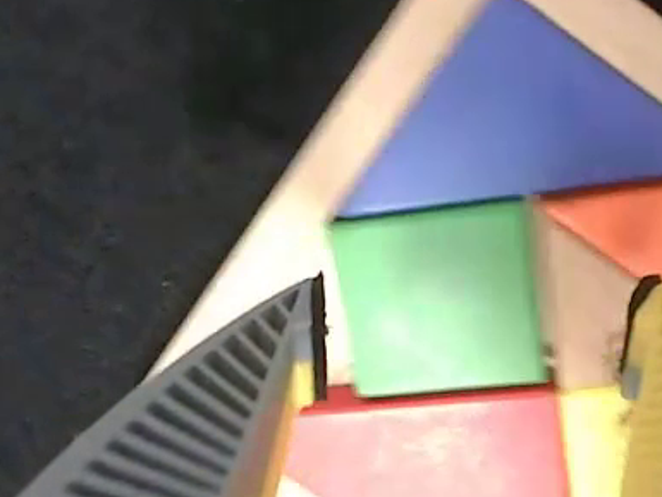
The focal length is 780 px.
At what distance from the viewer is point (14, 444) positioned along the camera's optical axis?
6.76 inches

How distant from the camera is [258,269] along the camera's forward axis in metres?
0.14

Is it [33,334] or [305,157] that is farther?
[33,334]

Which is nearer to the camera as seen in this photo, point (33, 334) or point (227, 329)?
point (227, 329)

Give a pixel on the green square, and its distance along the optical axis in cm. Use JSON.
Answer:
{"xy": [437, 294], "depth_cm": 14.0}

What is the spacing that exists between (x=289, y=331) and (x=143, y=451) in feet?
0.10

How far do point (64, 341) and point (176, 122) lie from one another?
0.171 ft

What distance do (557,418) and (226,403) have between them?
0.232 feet

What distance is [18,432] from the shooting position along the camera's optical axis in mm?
170

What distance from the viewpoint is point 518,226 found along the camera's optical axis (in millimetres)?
133

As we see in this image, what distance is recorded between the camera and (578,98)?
0.406ft

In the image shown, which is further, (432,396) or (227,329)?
(432,396)

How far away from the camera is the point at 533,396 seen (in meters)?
0.14

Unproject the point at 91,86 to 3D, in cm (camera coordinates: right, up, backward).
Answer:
(-4.2, 2.9, -13.9)

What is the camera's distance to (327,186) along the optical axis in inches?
5.39

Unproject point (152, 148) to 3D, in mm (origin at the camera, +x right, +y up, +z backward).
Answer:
(-32, 18, -142)

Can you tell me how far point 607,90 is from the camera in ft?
0.40

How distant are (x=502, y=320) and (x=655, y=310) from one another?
31 mm
